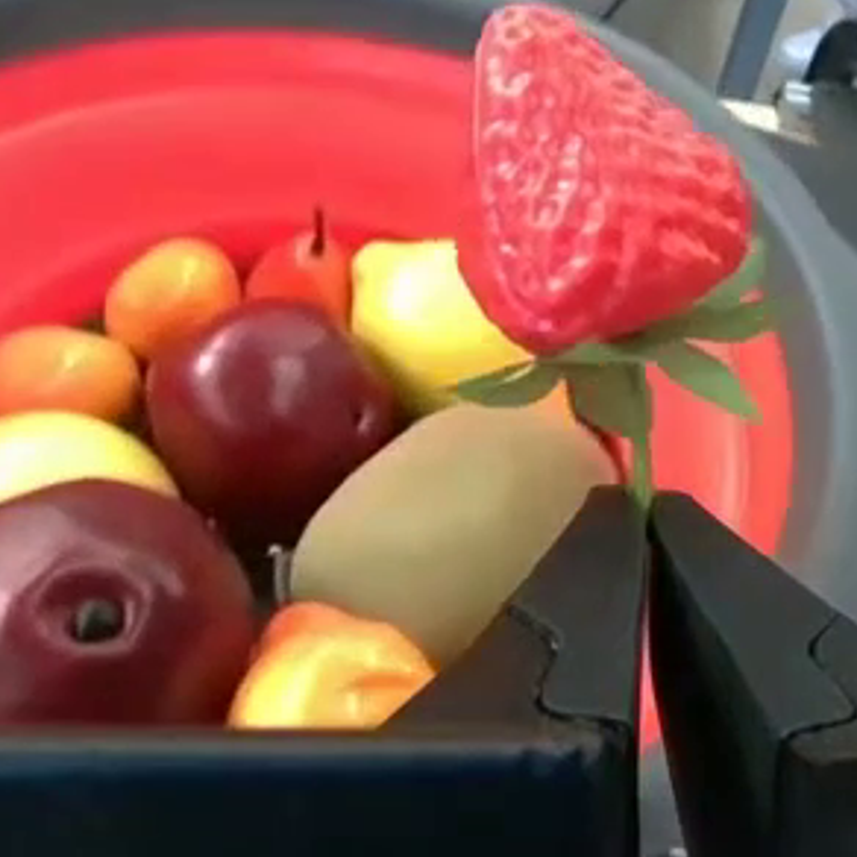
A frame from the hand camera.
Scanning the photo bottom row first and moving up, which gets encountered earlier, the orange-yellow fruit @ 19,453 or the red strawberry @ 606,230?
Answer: the orange-yellow fruit
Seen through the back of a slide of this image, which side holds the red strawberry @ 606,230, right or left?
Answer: left
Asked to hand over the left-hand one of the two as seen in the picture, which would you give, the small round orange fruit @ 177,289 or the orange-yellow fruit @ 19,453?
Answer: the orange-yellow fruit
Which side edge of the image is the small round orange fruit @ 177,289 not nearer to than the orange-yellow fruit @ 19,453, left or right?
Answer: left
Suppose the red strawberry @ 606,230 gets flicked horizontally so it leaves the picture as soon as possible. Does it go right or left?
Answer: right
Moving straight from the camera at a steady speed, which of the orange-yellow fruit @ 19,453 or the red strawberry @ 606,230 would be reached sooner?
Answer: the red strawberry
